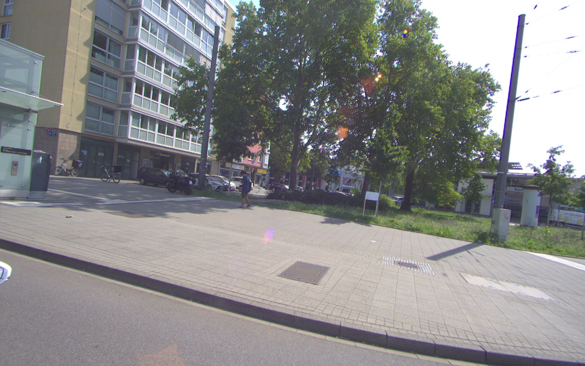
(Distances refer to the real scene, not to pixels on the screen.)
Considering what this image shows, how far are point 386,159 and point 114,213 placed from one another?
12573 millimetres

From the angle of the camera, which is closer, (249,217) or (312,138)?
(249,217)

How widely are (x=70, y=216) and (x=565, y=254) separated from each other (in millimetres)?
16705

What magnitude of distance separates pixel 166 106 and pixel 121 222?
2447 cm

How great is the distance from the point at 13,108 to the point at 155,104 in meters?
20.4

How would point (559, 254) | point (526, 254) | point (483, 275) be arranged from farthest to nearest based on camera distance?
point (559, 254), point (526, 254), point (483, 275)

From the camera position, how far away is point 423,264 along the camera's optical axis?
7351 millimetres

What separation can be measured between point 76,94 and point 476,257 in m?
26.9

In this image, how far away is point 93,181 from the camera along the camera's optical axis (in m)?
20.5

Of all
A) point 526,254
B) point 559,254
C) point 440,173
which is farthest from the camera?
point 440,173

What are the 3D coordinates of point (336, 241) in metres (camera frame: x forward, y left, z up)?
(8.86, -1.26, -1.41)

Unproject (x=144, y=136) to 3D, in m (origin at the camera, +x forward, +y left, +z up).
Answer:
(26.97, 13.37, 4.68)

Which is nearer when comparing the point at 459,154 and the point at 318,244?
the point at 318,244

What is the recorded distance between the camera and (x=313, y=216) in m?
13.9

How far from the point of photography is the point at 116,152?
26047mm

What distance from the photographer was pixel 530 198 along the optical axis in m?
30.1

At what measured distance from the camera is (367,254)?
302 inches

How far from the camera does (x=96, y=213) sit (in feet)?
27.7

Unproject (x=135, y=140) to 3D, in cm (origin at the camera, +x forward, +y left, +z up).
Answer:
(2601, 1374, 421)

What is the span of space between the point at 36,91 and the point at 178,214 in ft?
17.8

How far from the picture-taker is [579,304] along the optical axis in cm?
559

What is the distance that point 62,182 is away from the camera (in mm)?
17063
